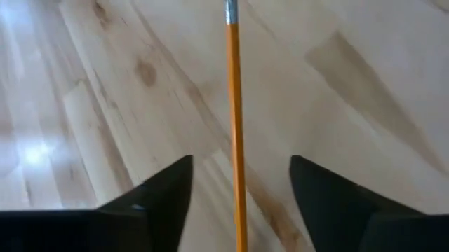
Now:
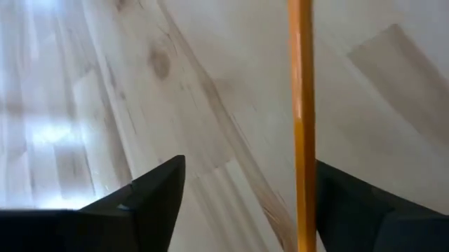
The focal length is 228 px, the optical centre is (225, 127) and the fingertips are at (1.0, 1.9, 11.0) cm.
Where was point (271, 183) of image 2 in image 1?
[253, 167]
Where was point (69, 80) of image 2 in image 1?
[58, 93]
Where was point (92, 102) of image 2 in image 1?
[84, 112]
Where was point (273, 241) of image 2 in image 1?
[263, 223]
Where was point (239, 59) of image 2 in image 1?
[216, 64]
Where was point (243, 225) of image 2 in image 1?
[233, 206]
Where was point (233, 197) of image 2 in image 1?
[222, 183]
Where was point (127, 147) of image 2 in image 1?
[122, 150]
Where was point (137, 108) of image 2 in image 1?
[129, 114]
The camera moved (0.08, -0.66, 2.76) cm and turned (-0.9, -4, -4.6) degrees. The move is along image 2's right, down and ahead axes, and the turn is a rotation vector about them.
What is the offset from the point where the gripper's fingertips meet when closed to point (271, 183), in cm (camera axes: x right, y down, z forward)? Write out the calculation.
Match in image 1: (253, 167)
Lens distortion: small
With the camera's turn undone = (253, 167) rotated by (0.9, 4, 4.6) degrees = (266, 166)
Parallax in y = 166 − 183 = -17 px
Pixels from centre = 166 − 127 = 39 px
Depth = (focal length × move down − pixels from centre × move ahead) / parallax = (228 × (-0.66) − 39 × 2.76) / (-17) = (-150.48 − 107.64) / (-17) = -258.12 / (-17) = 15.2 cm
Right of the camera = (x − centre x) × depth / focal length = (271 − 225) × 15.2 / 228 = 3.1 cm
Down from the camera = (y − centre y) × depth / focal length = (183 − 127) × 15.2 / 228 = 3.7 cm
Offset = (right, down, depth) − fingertips = (3.1, 3.7, 15.2) − (1.0, 1.9, 11.0) = (2.1, 1.8, 4.2) cm
Is that point where the fingertips would close? no
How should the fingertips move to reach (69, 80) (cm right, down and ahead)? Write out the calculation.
Match in image 1: (58, 93)
Lens distortion: small
With the camera's turn undone = (58, 93) rotated by (0.9, 4, 4.6) degrees = (84, 79)
Parallax in x = 84 − 69 = 15 px
Pixels from centre = 84 − 225 = -141 px
Depth = (focal length × move right − pixels from centre × move ahead) / parallax = (228 × 0.08 − (-141) × 2.76) / 15 = (18.24 − (-389.16)) / 15 = 407.4 / 15 = 27.2 cm
Right of the camera ≈ -19.0 cm
Down from the camera ≈ -5.7 cm
Offset = (right, down, depth) − fingertips = (-19.0, -5.7, 27.2) − (1.0, 1.9, 11.0) = (-20.0, -7.6, 16.2) cm
Is that point where the fingertips would close? no
